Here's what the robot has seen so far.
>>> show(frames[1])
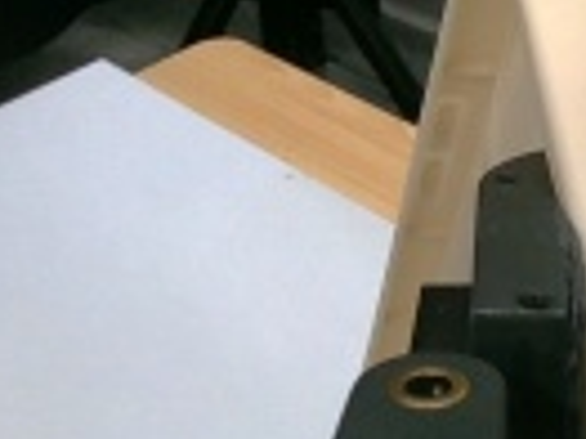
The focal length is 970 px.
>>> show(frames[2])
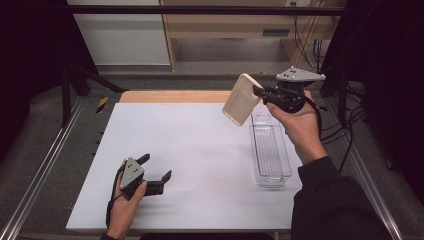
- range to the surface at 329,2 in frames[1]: 173.7 cm
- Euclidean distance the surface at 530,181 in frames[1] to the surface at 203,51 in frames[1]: 67.0 cm
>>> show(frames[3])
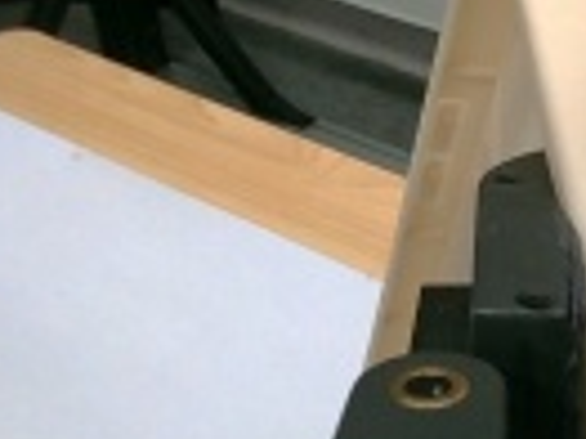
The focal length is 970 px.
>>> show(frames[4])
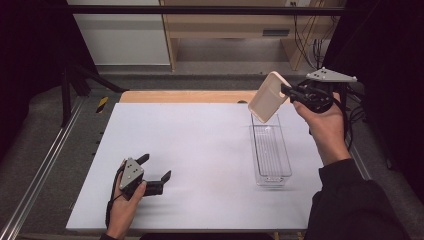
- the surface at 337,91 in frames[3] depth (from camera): 181.3 cm
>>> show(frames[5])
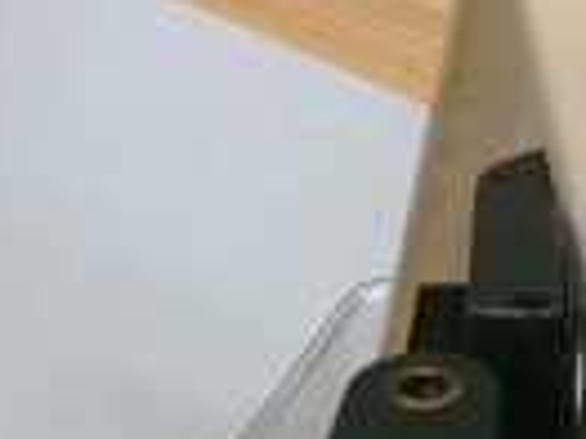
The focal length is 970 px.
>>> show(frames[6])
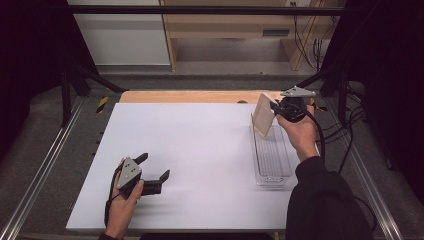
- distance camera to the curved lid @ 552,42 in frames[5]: 11.5 cm
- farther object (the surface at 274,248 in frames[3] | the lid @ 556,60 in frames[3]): The surface at 274,248 in frames[3]
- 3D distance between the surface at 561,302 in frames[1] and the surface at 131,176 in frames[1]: 54.3 cm
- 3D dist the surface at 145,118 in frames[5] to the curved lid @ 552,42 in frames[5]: 24.5 cm
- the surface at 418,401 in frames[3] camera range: 7.1 cm
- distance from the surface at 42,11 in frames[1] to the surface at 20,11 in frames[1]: 4.6 cm
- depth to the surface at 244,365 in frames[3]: 47.3 cm
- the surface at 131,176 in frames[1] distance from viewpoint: 60.6 cm
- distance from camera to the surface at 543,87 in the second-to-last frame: 10.8 cm
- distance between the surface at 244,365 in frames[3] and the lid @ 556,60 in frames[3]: 37.5 cm
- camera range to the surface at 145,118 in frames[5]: 34.7 cm
